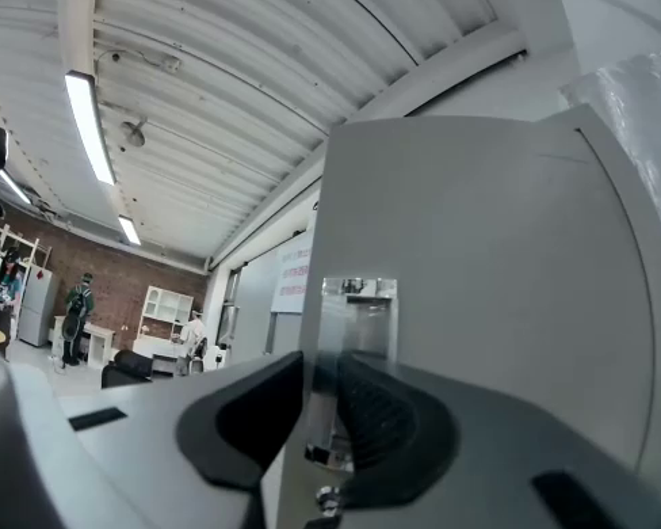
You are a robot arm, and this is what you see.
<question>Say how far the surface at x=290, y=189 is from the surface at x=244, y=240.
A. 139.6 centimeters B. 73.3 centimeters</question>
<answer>A</answer>
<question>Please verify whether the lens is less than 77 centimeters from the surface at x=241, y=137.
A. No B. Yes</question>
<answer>A</answer>
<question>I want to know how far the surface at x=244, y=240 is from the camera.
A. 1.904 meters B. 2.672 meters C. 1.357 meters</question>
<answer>B</answer>
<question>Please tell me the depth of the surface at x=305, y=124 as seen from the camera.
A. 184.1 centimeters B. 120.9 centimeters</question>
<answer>B</answer>
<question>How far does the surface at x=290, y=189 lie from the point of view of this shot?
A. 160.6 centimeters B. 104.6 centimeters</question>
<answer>A</answer>
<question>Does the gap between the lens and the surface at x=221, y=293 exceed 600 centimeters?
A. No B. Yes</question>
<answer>A</answer>
